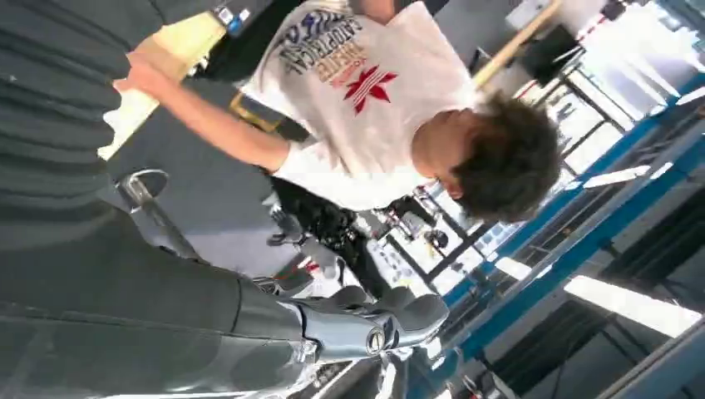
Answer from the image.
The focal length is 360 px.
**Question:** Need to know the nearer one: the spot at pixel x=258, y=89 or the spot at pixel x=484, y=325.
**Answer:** The spot at pixel x=258, y=89

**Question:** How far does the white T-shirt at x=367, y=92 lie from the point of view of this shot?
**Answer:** 0.82 m

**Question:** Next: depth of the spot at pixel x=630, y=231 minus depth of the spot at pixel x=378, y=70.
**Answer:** 2.76 m

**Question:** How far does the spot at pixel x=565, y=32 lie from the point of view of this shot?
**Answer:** 2.57 m

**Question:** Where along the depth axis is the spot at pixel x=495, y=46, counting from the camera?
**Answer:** 2.43 m

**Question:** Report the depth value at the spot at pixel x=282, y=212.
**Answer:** 2.03 m

